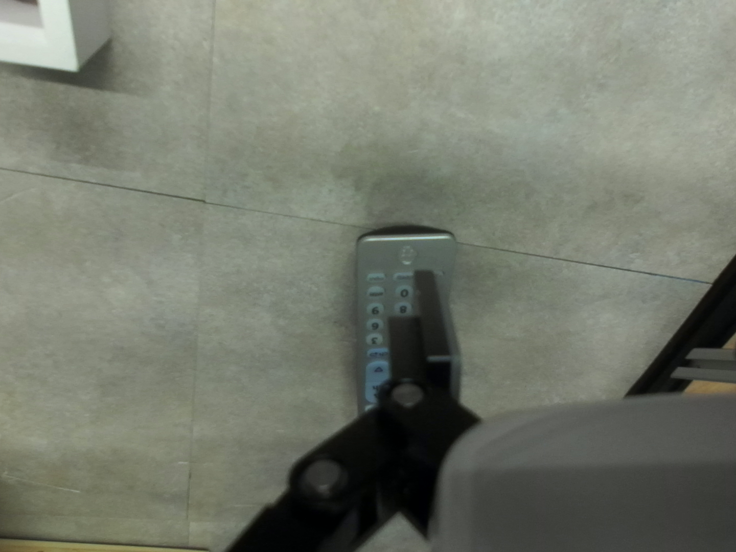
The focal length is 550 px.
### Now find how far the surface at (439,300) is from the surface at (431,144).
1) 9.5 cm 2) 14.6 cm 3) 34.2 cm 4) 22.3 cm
2)

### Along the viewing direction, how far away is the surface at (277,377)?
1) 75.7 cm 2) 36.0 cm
2)

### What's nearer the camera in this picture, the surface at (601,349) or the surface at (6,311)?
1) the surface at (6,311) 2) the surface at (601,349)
1)

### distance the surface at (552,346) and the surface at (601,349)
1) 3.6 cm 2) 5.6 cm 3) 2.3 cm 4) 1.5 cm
1)

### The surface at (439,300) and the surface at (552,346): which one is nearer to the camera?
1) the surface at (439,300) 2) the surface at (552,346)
1)

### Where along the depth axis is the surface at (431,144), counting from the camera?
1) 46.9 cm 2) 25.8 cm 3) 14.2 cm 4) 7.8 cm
2)

